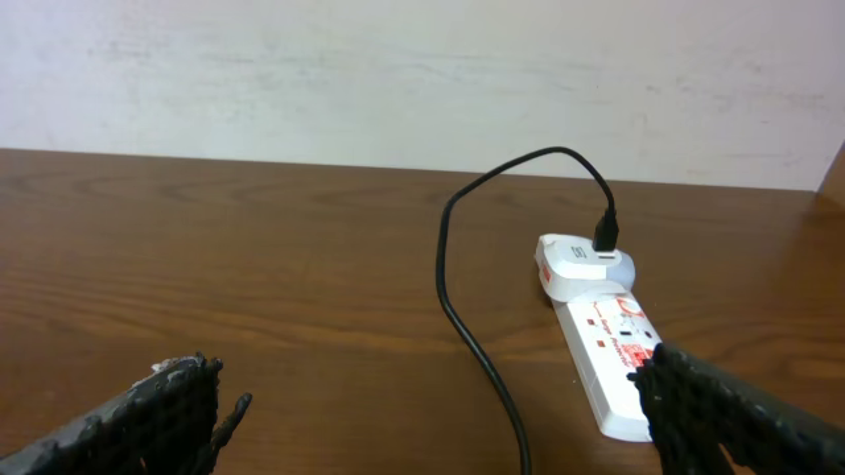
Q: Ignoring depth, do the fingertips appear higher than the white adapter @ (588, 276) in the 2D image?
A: No.
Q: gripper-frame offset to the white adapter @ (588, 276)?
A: Right: 0.129 metres, then down: 0.094 metres, then forward: 0.215 metres.
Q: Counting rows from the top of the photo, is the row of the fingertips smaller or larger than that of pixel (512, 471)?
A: Smaller.
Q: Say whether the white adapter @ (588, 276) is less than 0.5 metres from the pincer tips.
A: Yes.
